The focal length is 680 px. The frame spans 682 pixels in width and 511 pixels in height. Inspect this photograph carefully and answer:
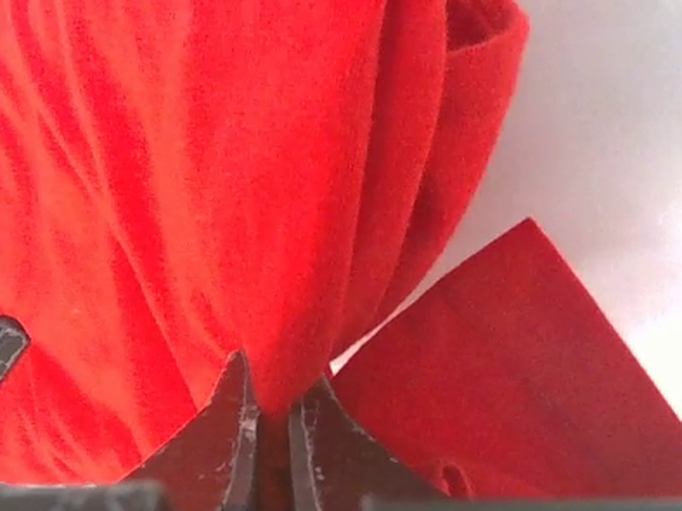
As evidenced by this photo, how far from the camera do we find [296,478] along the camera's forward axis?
0.082m

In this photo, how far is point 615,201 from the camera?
0.203 m

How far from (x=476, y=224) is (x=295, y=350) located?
127mm

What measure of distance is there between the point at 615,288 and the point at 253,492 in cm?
16.8

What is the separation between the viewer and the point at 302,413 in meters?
0.104

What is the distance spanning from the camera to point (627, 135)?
194 millimetres

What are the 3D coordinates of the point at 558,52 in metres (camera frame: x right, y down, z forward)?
(0.059, -0.056, 0.194)

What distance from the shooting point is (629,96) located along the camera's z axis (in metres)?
0.189

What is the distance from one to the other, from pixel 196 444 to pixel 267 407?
0.062 ft

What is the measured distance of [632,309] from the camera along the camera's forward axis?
0.212m

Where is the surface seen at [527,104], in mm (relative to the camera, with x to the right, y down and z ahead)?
(54, -44, 206)

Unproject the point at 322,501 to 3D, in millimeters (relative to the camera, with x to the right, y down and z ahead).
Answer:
(-2, 26, 70)

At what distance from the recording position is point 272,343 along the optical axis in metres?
0.121

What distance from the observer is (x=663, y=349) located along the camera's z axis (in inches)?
8.39

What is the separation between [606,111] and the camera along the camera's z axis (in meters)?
0.194
